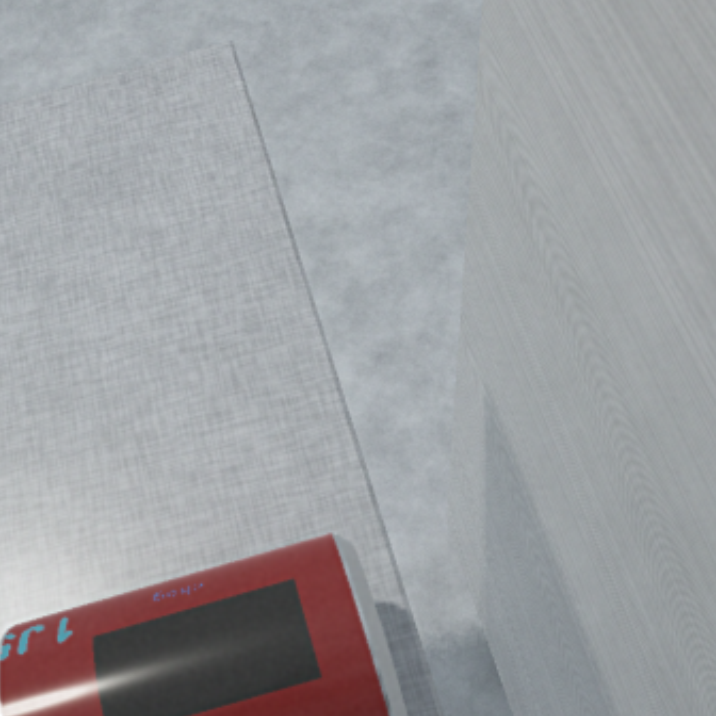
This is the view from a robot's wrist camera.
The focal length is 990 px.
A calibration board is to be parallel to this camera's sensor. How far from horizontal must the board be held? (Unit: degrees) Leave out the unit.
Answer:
32
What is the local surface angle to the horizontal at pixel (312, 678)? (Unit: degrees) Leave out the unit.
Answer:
18
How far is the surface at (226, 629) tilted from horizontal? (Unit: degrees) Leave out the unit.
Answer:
11
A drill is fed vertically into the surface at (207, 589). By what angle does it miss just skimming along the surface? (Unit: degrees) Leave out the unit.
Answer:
51
